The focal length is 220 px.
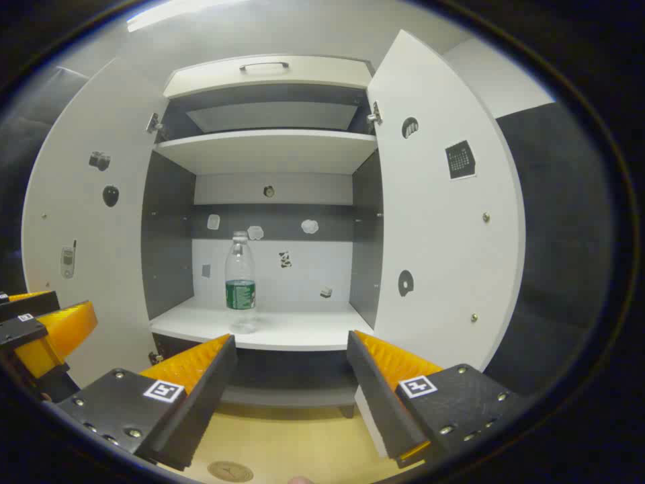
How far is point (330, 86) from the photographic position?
1.270 feet

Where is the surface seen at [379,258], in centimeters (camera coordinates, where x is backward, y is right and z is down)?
(-46.1, 12.6, 4.0)

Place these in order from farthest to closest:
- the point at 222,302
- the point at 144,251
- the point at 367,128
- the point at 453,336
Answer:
the point at 222,302 → the point at 367,128 → the point at 144,251 → the point at 453,336

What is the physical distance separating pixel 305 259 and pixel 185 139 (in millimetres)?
495

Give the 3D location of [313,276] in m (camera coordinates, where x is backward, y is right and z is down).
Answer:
(-0.645, -0.026, 0.119)

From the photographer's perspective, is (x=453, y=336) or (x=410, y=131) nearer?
(x=453, y=336)

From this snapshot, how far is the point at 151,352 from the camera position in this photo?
0.296 m

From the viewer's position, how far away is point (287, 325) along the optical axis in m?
0.446

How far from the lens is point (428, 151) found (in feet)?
0.768

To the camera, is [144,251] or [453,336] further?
[144,251]

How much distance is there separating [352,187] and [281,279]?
0.402 metres

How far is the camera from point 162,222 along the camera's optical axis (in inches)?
16.55

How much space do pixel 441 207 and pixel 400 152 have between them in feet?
0.480

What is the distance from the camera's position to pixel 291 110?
0.519 meters

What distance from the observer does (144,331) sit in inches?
11.59

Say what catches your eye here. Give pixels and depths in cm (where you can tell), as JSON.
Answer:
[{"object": "shelf", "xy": [294, 329], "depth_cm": 42.3}, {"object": "round coaster", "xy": [230, 470]}, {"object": "bottle", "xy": [240, 282], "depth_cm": 40.4}]

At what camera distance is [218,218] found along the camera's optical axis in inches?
24.04

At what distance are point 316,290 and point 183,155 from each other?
57.5 cm
